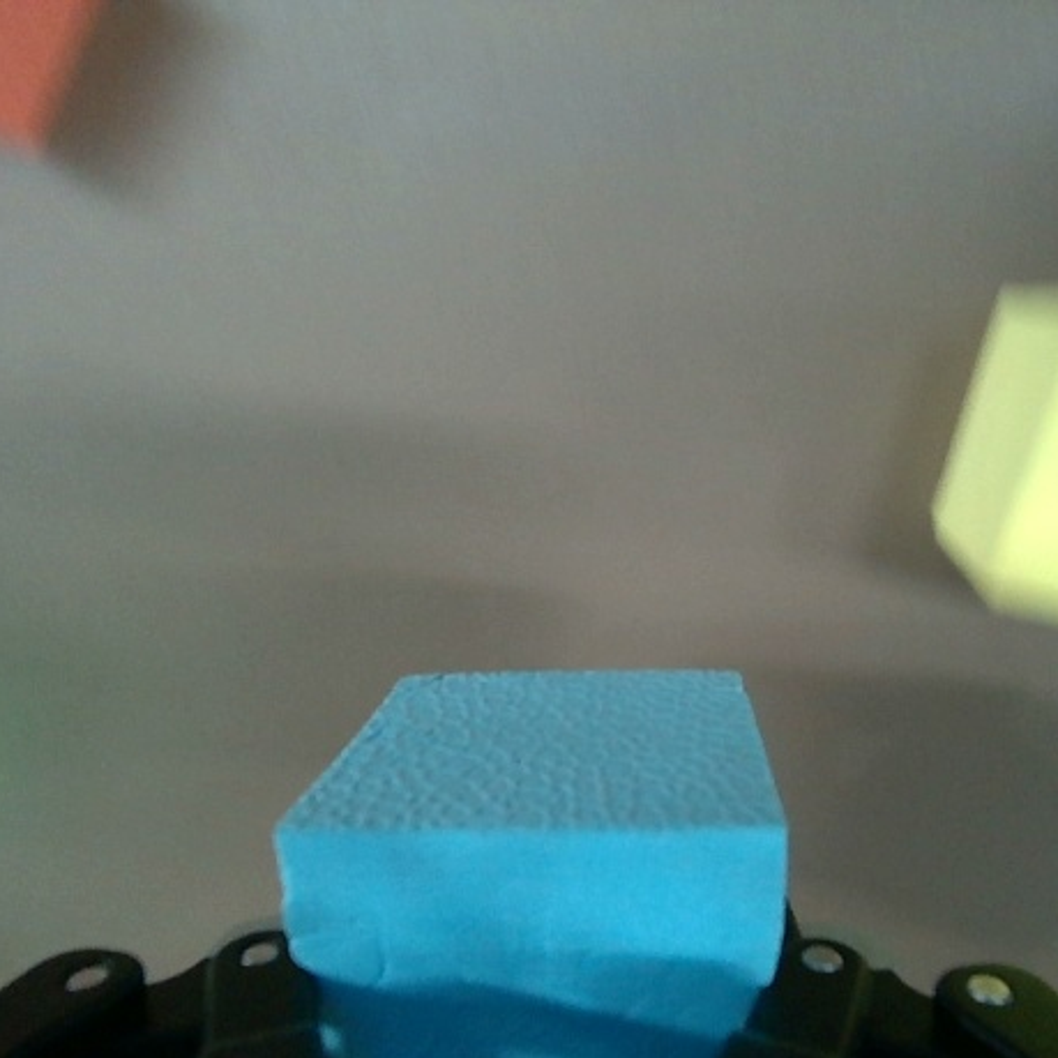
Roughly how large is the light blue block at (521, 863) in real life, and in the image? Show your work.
True size ≈ 6.1 cm
Endpoints: (282, 867), (785, 859)
Size in the image = √((785 − 282)² + (867 − 859)²) = 503 px
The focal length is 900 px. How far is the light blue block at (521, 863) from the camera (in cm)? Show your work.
Distance from the camera = focal length × true size / size in the image = 900 × 6.1 / 503 = 10.9 cm
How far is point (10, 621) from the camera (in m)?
0.297
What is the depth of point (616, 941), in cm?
10.9
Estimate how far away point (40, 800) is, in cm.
31.7
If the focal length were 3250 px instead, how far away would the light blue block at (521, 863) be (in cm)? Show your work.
Distance from the camera = focal length × true size / size in the image = 3250 × 6.1 / 503 = 39.4 cm
